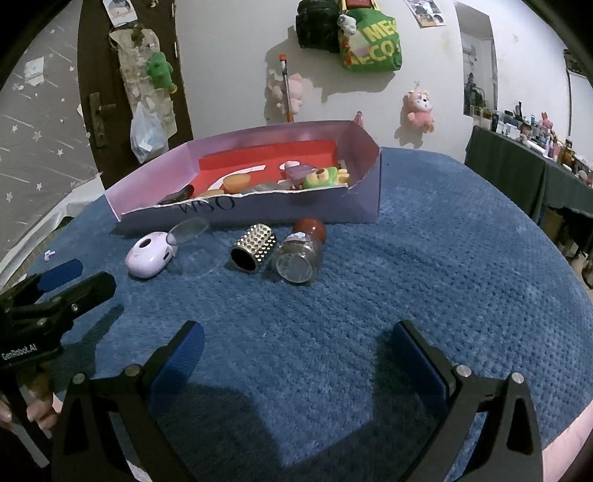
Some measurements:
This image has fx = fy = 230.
Width of the small dark red-capped jar seen at (x=299, y=258) please.
=> Somewhere near 1.1in.
How long is it, the studded metal cylinder seen at (x=252, y=250)?
=> 1.5in, roughly.
